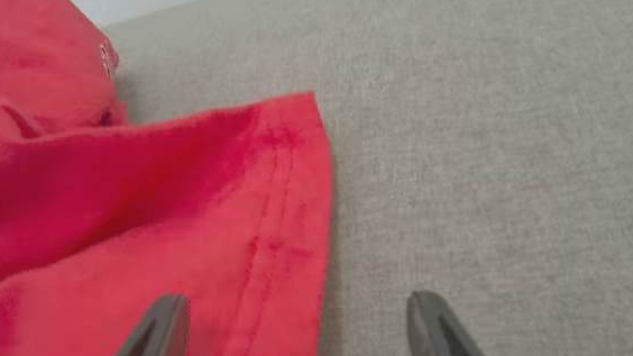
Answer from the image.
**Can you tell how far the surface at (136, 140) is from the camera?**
17.1 centimetres

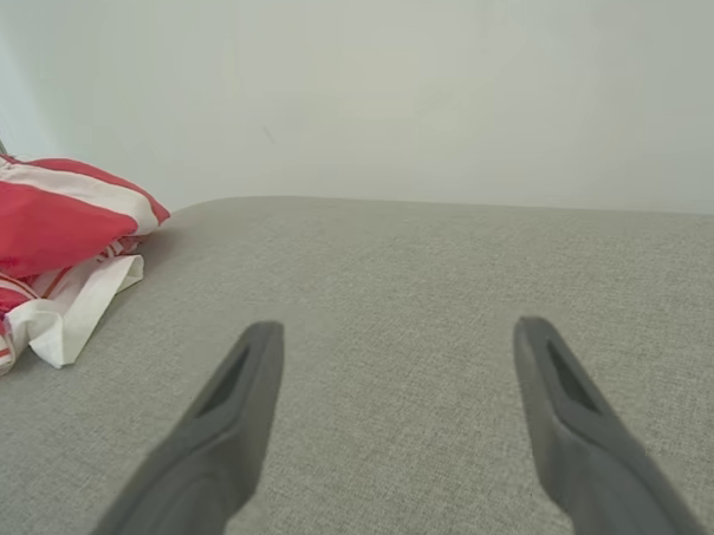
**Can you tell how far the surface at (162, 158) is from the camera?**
93.7 centimetres

